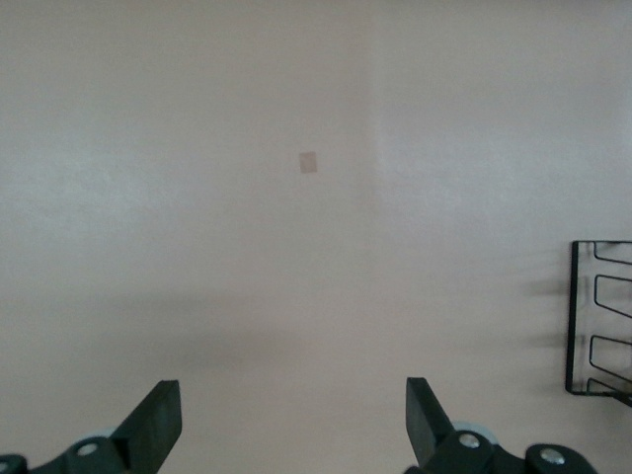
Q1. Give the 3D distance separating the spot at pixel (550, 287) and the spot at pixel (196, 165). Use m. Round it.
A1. Straight line: 0.55 metres.

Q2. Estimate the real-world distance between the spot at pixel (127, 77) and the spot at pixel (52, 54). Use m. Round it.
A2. 0.11 metres or so.

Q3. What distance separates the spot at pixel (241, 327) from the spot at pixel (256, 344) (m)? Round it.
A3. ~0.03 metres

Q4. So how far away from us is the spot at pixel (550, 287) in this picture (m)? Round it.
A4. Depth: 0.56 metres.

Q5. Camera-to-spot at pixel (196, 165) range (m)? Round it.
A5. About 0.56 metres.

